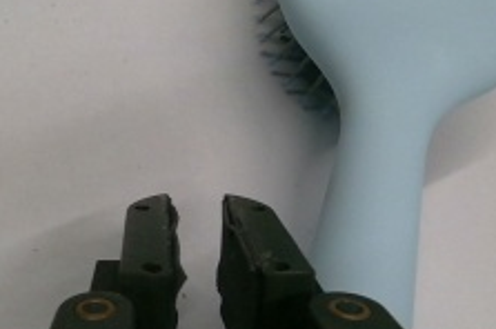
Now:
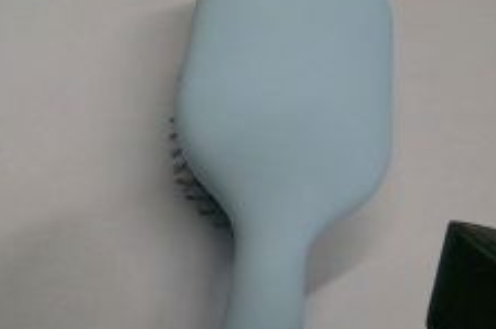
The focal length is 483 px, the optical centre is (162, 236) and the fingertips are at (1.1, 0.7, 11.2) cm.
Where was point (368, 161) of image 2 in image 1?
out of view
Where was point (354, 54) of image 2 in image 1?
out of view
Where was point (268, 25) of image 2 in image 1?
out of view
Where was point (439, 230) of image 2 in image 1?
out of view
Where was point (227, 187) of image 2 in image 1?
[336, 55]
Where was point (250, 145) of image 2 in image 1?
[370, 1]
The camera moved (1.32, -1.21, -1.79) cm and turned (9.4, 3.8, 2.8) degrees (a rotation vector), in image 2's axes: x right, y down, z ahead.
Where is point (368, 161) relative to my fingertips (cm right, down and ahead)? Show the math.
Same point in image 1: out of view, so can't triangulate
Depth by eye ~ 14.7 cm
Right of the camera = (x - centre x) * depth / focal length = (368 - 162) * 14.7 / 483 = 6.3 cm
Down from the camera = (y - centre y) * depth / focal length = (161 - 236) * 14.7 / 483 = -2.3 cm
Offset = (right, down, depth) - fingertips = (6.3, -2.3, 14.7) - (1.1, 0.7, 11.2) = (5.2, -3.0, 3.5) cm
Is that point where the fingertips would close? no
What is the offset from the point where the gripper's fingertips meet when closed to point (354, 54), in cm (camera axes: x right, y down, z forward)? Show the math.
Same point in image 1: out of view, so can't triangulate
Depth by eye ~ 16.1 cm
Right of the camera = (x - centre x) * depth / focal length = (354 - 162) * 16.1 / 483 = 6.4 cm
Down from the camera = (y - centre y) * depth / focal length = (54 - 236) * 16.1 / 483 = -6.1 cm
Offset = (right, down, depth) - fingertips = (6.4, -6.1, 16.1) - (1.1, 0.7, 11.2) = (5.3, -6.8, 4.9) cm
Is that point where the fingertips would close? no
